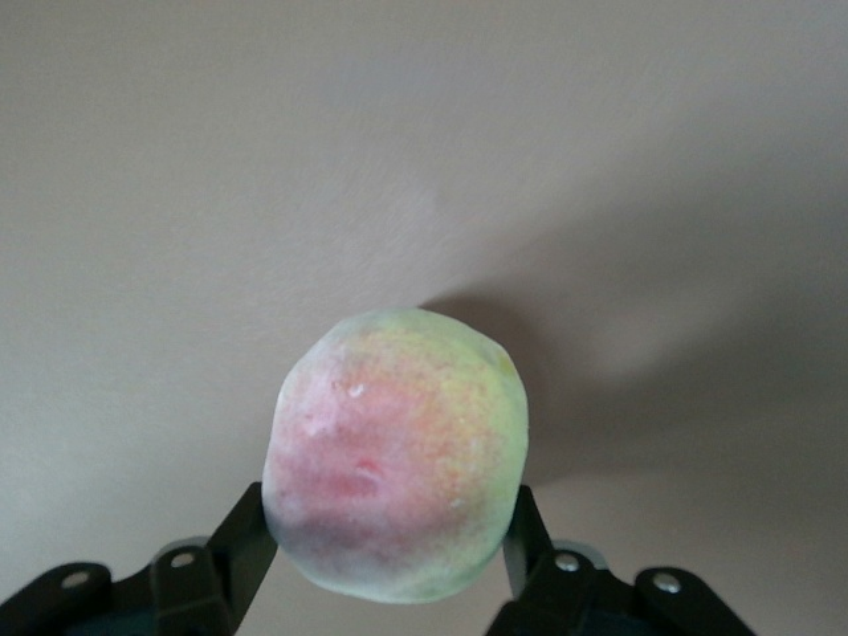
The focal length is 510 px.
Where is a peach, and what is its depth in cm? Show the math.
Pixel: (399, 444)
Opposite edges: (359, 597), (430, 313)
Size in pixels = sqrt((430 - 359)^2 + (597 - 313)^2) = 293 px
Real size: about 7.3 cm
Depth = focal length * real size / size in pixels = 510 * 7.3 / 293 = 12.7 cm
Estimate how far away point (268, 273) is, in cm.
21.3
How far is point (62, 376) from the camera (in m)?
0.244
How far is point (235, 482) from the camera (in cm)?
23.3
